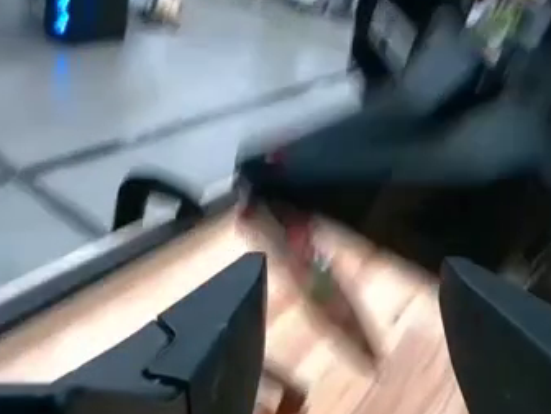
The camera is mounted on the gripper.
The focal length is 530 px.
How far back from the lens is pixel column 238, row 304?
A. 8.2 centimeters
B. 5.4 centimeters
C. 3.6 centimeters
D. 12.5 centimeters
A.
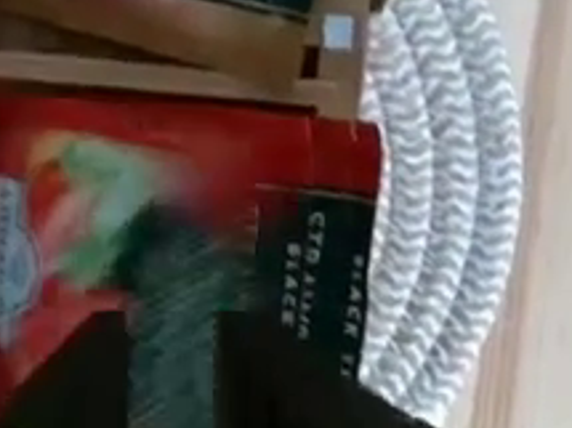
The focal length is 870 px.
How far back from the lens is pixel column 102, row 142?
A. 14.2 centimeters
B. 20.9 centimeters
A.
